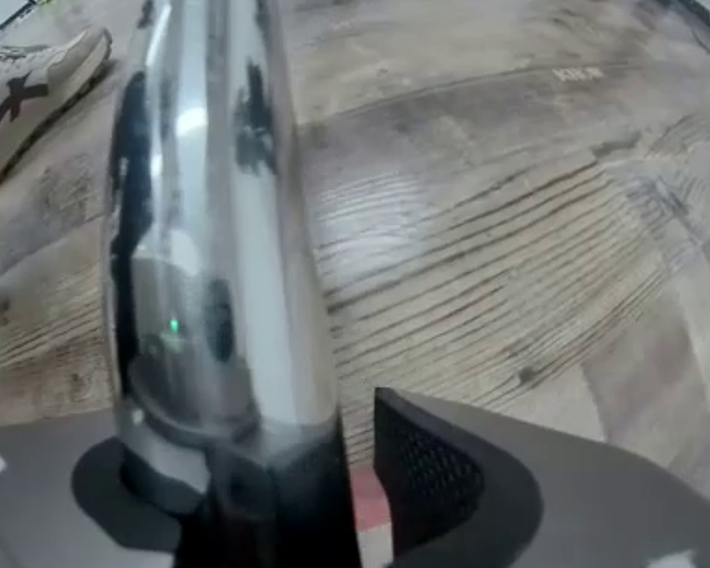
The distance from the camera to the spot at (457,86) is 19.8 cm.
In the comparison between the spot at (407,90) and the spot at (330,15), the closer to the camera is the spot at (407,90).
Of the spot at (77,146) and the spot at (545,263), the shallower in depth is the spot at (545,263).
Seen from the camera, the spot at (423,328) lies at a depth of 14.5 cm.
